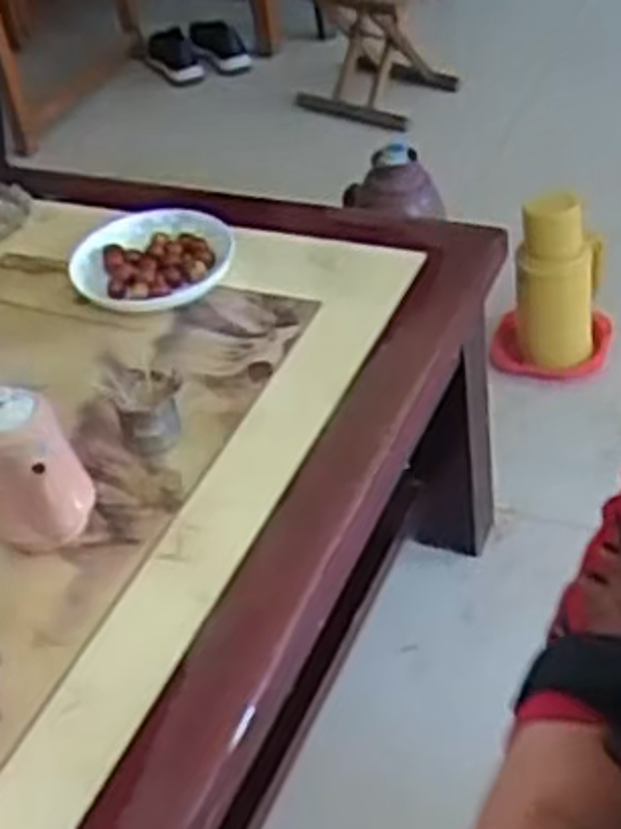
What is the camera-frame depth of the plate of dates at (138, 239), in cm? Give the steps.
Edges: (67, 260), (232, 259)
Physical span across the line of sight ≈ 21.1 cm
Span in pixels = sqrt((232 - 67)^2 + (260 - 259)^2) = 165 px
Focal length ≈ 1210 px
Distance = focal length * physical span / span in pixels = 1210 * 21.1 / 165 = 154.7 cm
